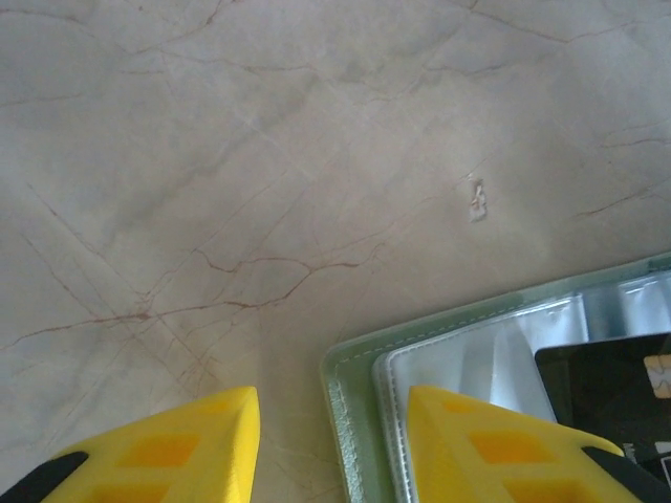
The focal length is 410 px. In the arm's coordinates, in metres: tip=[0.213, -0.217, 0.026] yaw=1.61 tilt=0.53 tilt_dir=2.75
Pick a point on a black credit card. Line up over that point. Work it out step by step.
Black credit card: at (606, 387)
Spot straight below the gripper: (322, 393)
Gap right in the image ≈ 0.064 m
Gap up in the image ≈ 0.003 m
Image right, in the arm's axes = (cos(yaw), sin(yaw)) = (cos(1.61), sin(1.61)) = (-0.039, 0.999)
Image up, in the arm's axes = (-sin(yaw), cos(yaw)) = (-0.999, -0.039)
Move = gap right · image right + gap up · image up = 0.064 · (-0.039, 0.999) + 0.003 · (-0.999, -0.039) = (-0.005, 0.064) m
New position = tip + move = (0.213, -0.217) + (-0.005, 0.064) = (0.208, -0.153) m
Distance to move = √((-0.005)² + 0.064²) = 0.064 m
Lined up before the move (within 0.02 m)? 0.064 ≥ 0.02, so no
